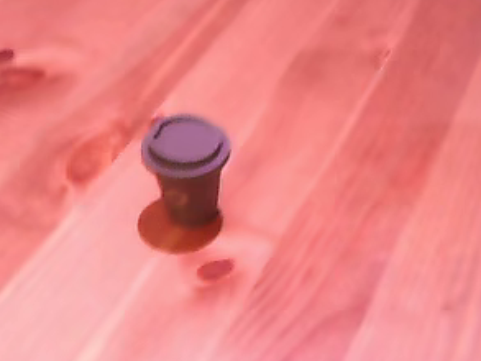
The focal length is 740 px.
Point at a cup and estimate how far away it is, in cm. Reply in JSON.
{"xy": [184, 148], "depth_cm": 29.8}
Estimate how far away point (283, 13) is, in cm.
43.4
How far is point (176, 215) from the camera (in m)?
0.322
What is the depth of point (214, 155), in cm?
29.8
